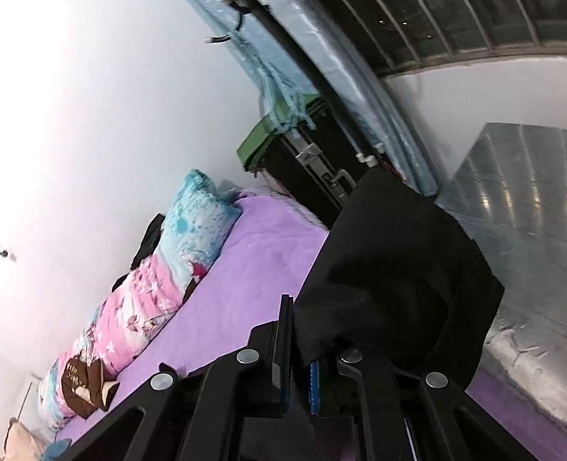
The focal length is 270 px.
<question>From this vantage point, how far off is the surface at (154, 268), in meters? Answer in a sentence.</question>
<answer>That's 0.970 m.</answer>
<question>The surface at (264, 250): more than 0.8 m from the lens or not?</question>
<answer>No</answer>
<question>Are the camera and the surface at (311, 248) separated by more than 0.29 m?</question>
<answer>Yes</answer>
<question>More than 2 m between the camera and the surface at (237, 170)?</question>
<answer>No</answer>
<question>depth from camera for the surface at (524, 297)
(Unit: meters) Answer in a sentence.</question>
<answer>I'd estimate 0.188 m.</answer>
